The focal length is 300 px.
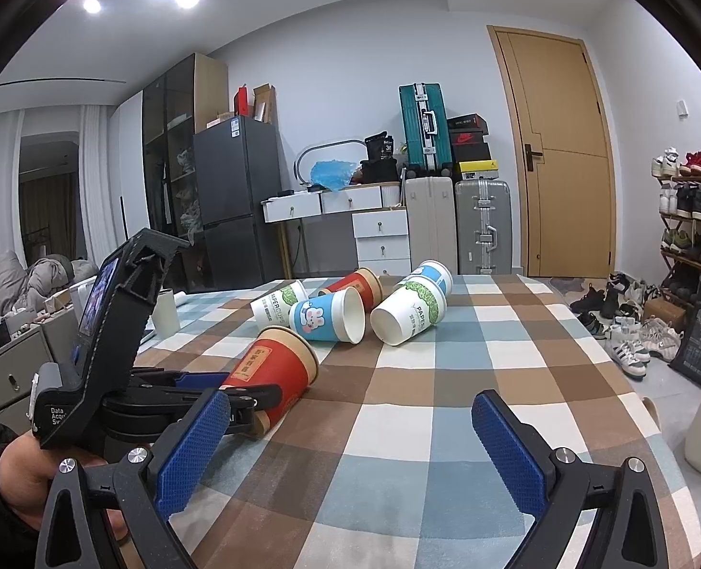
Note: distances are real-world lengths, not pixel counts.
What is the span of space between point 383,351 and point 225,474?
0.780 feet

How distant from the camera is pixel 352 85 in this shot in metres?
2.170

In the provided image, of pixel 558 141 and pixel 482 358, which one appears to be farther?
pixel 558 141

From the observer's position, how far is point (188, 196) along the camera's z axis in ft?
7.965

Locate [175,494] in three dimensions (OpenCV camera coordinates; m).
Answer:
(-0.049, 0.056, 0.054)

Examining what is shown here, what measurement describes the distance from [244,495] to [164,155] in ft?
10.424

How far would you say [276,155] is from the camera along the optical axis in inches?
95.76

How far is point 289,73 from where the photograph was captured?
2.254 meters

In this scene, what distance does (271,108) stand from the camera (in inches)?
92.88

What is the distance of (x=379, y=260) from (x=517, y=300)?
149.5cm

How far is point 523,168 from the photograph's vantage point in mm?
2076

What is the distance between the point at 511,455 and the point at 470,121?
2249mm

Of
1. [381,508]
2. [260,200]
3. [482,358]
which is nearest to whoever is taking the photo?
[381,508]

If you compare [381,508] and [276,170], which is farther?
[276,170]

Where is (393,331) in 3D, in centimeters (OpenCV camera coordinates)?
(5.4, 5.9, 36.2)

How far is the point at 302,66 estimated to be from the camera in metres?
2.209

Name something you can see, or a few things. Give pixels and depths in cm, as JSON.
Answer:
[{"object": "table", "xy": [433, 411], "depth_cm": 23.9}]

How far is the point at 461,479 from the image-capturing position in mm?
160
